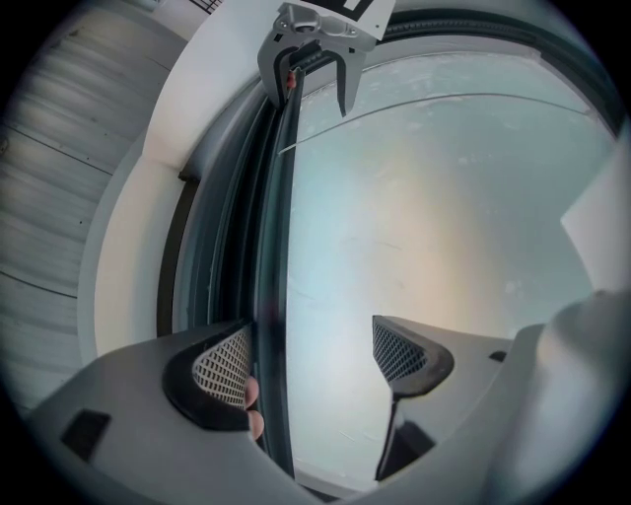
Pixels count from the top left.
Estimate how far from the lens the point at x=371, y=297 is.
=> 5.1 in
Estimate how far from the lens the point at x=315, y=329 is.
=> 5.8 in
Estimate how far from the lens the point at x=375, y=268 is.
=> 5.3 in
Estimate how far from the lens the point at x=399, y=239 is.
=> 5.0 in
